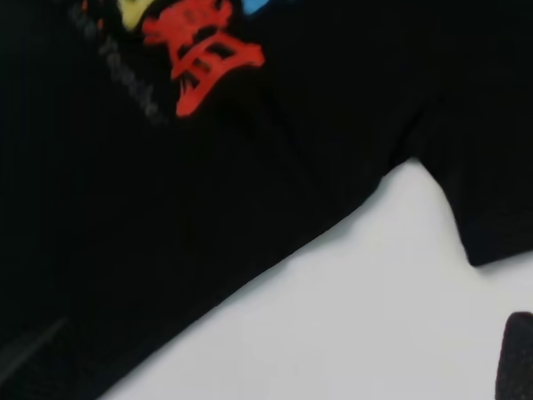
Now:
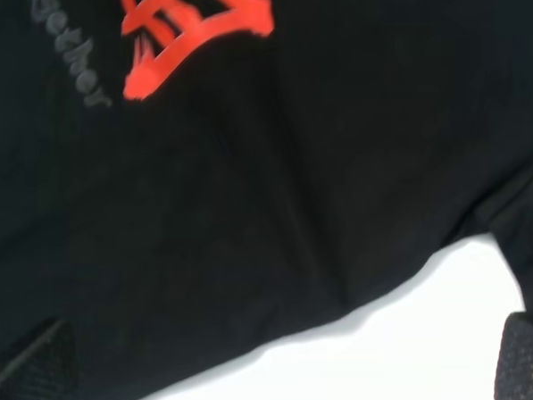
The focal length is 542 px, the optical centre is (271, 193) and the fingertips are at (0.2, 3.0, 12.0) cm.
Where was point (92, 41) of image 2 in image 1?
[152, 86]
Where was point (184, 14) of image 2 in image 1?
[210, 60]
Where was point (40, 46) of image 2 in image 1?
[116, 94]
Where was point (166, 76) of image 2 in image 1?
[202, 98]
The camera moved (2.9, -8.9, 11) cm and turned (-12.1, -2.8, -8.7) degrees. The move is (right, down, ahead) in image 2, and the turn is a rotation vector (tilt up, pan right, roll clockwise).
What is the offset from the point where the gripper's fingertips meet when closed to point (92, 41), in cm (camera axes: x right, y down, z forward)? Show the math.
Same point in image 1: (152, 86)
Lens distortion: small
Without the rotation = (152, 86) rotated by (12.1, 2.8, 8.7) degrees = (200, -54)
Parallax in x = 200 - 92 = 108 px
Pixels from centre = 200 - 271 = -71 px
Depth = (focal length * move right - pixels from centre * move ahead) / parallax = (542 * 2.9 - (-71) * 11) / 108 = (1571.8 - (-781)) / 108 = 2352.8 / 108 = 21.8 cm
Right of the camera = (x - centre x) * depth / focal length = (92 - 271) * 21.8 / 542 = -7.2 cm
Down from the camera = (y - centre y) * depth / focal length = (41 - 193) * 21.8 / 542 = -6.1 cm
Offset = (right, down, depth) - fingertips = (-7.2, -6.1, 21.8) - (0.2, 3.0, 12.0) = (-7.4, -9.1, 9.8) cm
Would the fingertips close on that exact spot? no
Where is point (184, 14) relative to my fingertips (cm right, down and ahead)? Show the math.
Same point in image 1: (210, 60)
Lens distortion: small
Without the rotation = (210, 60) rotated by (12.1, 2.8, 8.7) degrees = (264, -75)
Parallax in y = -75 - 14 = -89 px
Pixels from centre = -75 - 193 = -268 px
Depth = (focal length * move down - pixels from centre * move ahead) / parallax = (542 * (-8.9) - (-268) * 11) / (-89) = (-4823.8 - (-2948)) / (-89) = -1875.8 / (-89) = 21.1 cm
Right of the camera = (x - centre x) * depth / focal length = (184 - 271) * 21.1 / 542 = -3.4 cm
Down from the camera = (y - centre y) * depth / focal length = (14 - 193) * 21.1 / 542 = -7.0 cm
Offset = (right, down, depth) - fingertips = (-3.4, -7.0, 21.1) - (0.2, 3.0, 12.0) = (-3.6, -10.0, 9.1) cm
Would the fingertips close on that exact spot? no
